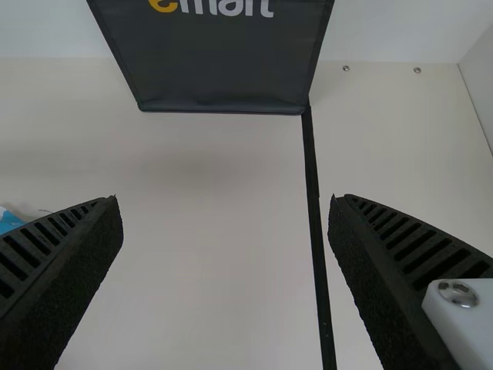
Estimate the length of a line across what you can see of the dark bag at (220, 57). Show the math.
True size ≈ 29.4 cm
Edge pixels: (115, 57), (317, 57)
Size in pixels = 317 - 115 = 202 px
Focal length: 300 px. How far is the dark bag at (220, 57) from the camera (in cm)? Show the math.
Distance = focal length · true size / size in pixels = 300 · 29.4 / 202 = 43.7 cm
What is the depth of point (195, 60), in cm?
44.2
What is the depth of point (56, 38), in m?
0.548
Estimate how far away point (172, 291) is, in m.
0.411
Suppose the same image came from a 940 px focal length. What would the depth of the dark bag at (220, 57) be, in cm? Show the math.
Distance = focal length · true size / size in pixels = 940 · 29.4 / 202 = 136.8 cm
